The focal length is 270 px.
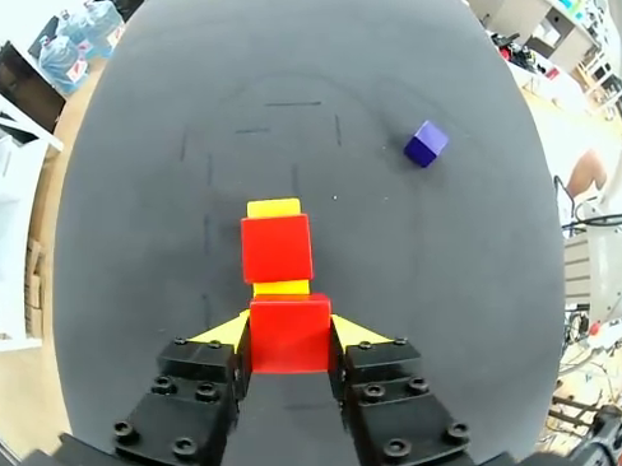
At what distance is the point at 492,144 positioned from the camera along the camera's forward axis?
0.901 ft

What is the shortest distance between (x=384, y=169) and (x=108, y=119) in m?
0.341

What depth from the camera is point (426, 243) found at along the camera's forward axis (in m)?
0.244

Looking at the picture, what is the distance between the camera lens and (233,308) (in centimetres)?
22.3

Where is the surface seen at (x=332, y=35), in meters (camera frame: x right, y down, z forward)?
(0.035, -0.266, 0.290)

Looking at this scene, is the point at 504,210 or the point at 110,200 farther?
the point at 504,210

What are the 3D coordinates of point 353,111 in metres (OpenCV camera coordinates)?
(0.048, -0.130, 0.267)

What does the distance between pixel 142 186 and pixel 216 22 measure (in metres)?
0.273

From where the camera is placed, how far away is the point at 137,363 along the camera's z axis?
203 mm

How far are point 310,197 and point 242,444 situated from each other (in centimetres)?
25.4

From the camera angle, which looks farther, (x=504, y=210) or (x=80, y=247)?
(x=504, y=210)

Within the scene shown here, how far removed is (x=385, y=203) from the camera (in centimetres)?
24.9

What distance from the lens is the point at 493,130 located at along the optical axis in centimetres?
27.9

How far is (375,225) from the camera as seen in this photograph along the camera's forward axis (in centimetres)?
24.4

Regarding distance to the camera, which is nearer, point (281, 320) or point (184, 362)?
point (184, 362)

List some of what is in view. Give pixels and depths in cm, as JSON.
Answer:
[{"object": "seated red cube", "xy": [277, 248], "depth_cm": 11.8}]

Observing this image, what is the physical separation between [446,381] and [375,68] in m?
0.366

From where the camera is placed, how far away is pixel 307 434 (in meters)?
0.204
